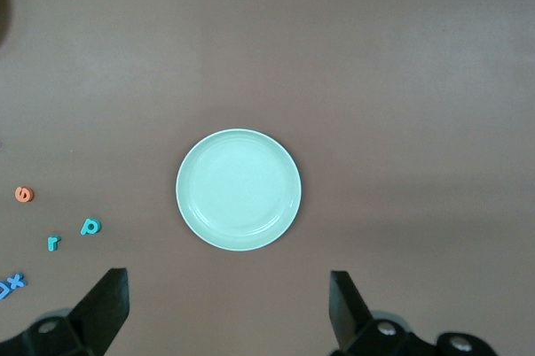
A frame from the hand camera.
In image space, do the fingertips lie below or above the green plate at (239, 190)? Below
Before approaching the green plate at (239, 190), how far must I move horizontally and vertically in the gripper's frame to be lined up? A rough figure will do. Left by 1 centimetre; down by 5 centimetres
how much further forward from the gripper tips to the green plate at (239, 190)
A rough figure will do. Roughly 40 centimetres
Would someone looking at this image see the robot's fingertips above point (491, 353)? Yes
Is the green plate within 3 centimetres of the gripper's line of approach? No
